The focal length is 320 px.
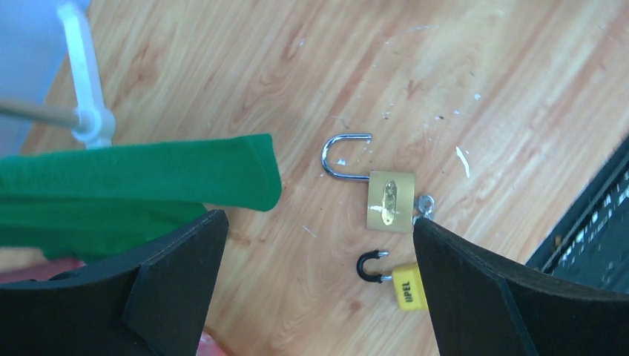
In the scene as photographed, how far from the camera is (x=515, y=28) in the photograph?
0.335m

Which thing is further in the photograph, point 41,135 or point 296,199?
point 41,135

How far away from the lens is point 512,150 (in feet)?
1.101

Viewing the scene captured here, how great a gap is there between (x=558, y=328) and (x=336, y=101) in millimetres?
353

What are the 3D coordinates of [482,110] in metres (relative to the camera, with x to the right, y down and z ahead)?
(0.175, -0.077, 0.344)

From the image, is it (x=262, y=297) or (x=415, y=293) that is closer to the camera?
(x=415, y=293)

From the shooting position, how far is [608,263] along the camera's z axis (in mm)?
311

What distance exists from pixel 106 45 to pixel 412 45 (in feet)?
1.484

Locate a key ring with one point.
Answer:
[425,204]

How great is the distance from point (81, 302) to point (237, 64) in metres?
0.411

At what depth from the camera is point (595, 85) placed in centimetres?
31.6

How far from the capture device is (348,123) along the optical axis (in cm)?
38.3

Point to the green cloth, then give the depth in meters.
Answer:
(148, 178), 0.172 meters

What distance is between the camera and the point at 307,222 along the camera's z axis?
39.6 cm

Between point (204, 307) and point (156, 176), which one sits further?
point (156, 176)

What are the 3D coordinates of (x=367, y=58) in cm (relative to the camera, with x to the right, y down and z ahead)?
(5.6, -14.5, 37.7)

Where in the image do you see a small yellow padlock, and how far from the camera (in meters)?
(408, 285), 0.337 meters

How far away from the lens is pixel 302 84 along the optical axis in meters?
0.400

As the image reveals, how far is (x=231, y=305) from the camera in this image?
16.72 inches

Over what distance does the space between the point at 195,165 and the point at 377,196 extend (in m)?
0.217
